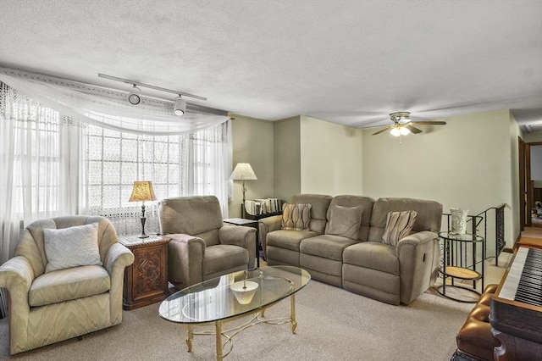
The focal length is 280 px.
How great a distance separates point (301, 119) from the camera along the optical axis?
5055 mm

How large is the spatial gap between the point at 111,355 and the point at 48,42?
2.52 metres

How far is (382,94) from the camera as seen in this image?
12.5 feet

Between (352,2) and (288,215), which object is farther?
(288,215)

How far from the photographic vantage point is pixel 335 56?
2.62 metres

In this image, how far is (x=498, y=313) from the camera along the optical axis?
86 cm

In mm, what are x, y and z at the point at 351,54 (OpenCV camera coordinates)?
(736, -1145, 2584)

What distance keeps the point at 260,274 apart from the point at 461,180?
14.5ft

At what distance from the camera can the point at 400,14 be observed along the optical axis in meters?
1.96

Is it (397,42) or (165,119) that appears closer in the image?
(397,42)

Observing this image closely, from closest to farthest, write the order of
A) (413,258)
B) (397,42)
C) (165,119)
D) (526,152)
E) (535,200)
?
(397,42), (413,258), (165,119), (526,152), (535,200)

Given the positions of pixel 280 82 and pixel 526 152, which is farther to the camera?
pixel 526 152

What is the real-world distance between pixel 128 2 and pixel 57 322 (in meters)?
2.42

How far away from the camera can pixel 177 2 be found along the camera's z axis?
1.82 m

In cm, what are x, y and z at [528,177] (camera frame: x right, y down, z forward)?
(643, -7, 707)

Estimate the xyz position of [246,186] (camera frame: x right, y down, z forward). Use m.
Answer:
(-0.45, 0.10, 5.07)

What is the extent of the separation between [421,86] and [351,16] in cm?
201

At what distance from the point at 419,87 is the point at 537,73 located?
112cm

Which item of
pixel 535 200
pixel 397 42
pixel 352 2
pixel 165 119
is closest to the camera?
pixel 352 2

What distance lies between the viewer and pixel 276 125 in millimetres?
5477

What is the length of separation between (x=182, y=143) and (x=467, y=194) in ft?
16.3

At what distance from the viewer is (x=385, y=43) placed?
2.38 meters

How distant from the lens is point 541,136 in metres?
6.75
